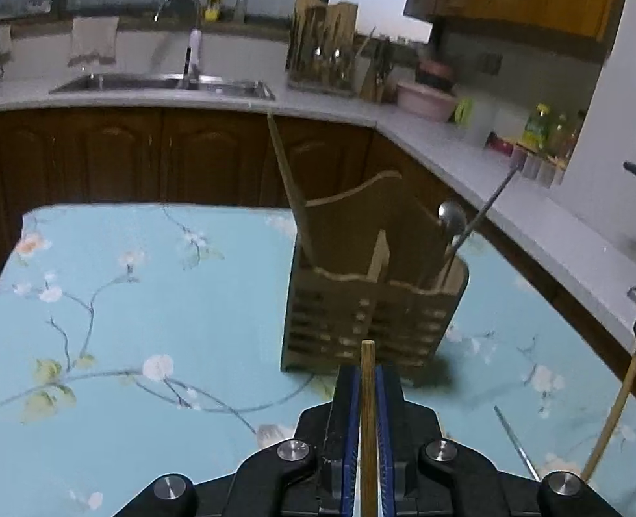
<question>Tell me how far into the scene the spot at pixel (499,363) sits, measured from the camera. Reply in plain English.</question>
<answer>The depth is 0.43 metres.</answer>
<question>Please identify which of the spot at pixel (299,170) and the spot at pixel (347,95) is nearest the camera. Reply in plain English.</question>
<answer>The spot at pixel (299,170) is in front.</answer>
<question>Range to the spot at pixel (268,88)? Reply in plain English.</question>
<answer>About 1.51 metres from the camera.</answer>
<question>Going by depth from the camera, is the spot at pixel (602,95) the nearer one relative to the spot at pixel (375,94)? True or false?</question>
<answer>True.</answer>
